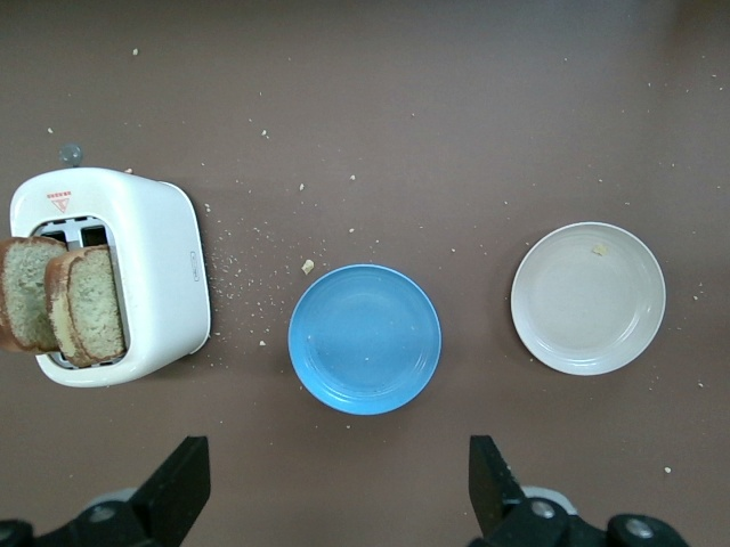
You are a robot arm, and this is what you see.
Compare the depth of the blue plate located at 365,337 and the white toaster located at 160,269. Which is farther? That's the blue plate.
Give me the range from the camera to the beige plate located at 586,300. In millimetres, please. 565mm or so.
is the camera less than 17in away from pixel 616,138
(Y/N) N
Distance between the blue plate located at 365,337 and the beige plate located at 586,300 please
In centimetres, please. Around 29.0cm, point to point.
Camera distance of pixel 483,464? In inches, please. Estimated at 5.1in.
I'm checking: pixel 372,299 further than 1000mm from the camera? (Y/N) N
